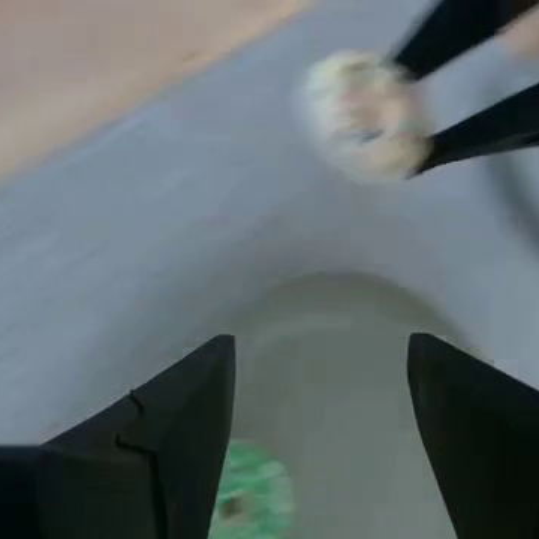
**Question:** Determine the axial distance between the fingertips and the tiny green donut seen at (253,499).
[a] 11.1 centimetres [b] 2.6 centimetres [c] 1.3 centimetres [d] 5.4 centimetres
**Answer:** d

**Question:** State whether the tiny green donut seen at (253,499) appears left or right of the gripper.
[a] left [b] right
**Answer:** a

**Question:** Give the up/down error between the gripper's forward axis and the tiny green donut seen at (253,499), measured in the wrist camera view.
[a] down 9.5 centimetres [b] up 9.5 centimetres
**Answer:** a

